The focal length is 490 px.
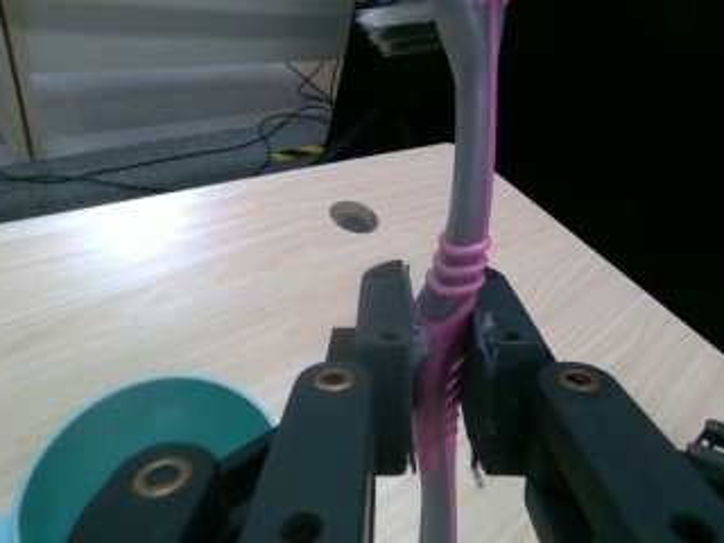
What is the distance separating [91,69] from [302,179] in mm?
1127

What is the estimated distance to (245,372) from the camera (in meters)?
0.33

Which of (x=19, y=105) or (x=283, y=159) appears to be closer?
(x=19, y=105)

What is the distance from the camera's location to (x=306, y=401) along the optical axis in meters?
0.07

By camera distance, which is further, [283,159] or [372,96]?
[283,159]

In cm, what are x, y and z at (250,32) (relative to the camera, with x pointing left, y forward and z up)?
(34.9, 153.7, 74.7)

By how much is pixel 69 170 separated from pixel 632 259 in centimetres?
141.8

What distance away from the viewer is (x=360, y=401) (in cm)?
6.7

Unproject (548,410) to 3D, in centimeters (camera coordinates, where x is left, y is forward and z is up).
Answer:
(-2.6, 6.7, -1.9)

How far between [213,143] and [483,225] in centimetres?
174.0

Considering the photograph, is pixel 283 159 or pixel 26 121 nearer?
pixel 26 121

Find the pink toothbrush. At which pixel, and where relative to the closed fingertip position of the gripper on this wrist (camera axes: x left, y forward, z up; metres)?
[451, 329], offset (-0.001, -0.023, -0.004)

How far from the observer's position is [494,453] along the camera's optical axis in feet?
0.27

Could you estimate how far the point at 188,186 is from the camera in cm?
149.1

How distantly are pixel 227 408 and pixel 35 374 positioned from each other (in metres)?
0.15

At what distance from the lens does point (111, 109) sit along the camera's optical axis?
1602 mm

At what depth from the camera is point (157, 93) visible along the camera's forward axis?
174.5cm

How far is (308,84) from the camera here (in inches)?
85.32
